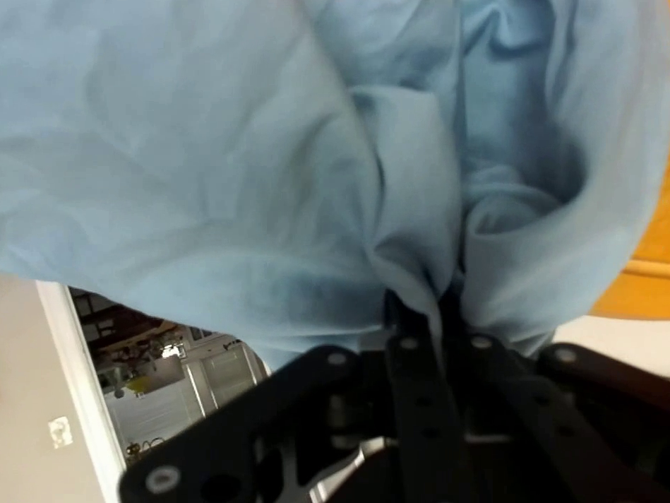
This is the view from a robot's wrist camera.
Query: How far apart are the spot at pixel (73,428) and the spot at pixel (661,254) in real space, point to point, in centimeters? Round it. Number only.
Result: 237
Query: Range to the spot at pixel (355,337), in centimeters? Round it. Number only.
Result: 16
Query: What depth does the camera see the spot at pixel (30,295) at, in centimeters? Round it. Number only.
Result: 217
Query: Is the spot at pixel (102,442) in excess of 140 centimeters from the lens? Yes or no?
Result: yes
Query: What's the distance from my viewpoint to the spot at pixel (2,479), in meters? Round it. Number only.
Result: 2.04
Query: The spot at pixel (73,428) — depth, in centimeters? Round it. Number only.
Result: 212
